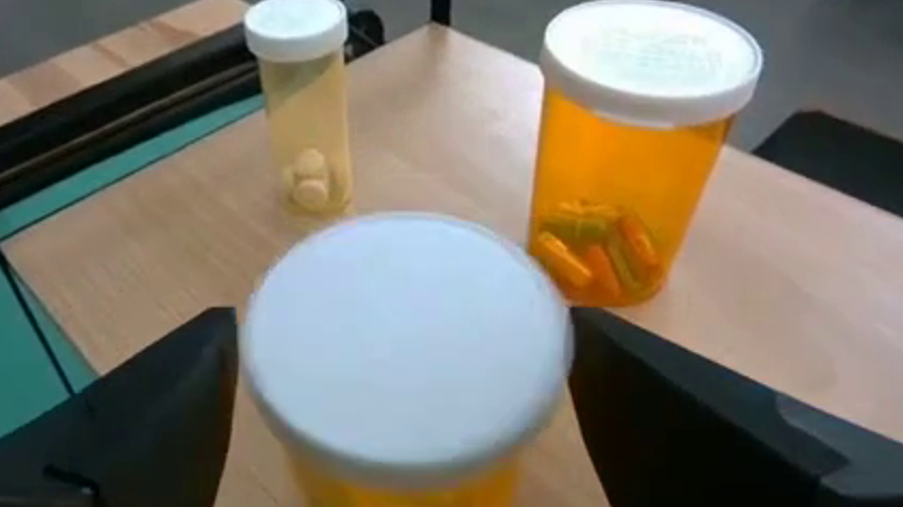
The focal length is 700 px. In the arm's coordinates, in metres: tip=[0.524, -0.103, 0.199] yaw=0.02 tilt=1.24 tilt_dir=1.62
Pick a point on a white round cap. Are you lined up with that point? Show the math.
White round cap: at (407, 407)
Spot straight below the gripper: (419, 347)
Gap right in the image ≈ -0.002 m
Gap up in the image ≈ -0.021 m
Image right, in the arm's axes = (cos(yaw), sin(yaw)) = (cos(0.02), sin(0.02)) = (1.000, 0.020)
Image up, in the arm's axes = (-sin(yaw), cos(yaw)) = (-0.020, 1.000)
Move = gap right × image right + gap up × image up = -0.002 × (1.000, 0.020) + (-0.021) × (-0.020, 1.000) = (-0.002, -0.021) m
Target = tip + move = (0.524, -0.103) + (-0.002, -0.021) = (0.522, -0.124) m
Distance to move = √((-0.002)² + (-0.021)²) = 0.021 m
Lined up (within 0.02 m)? 0.021 ≥ 0.02, so no
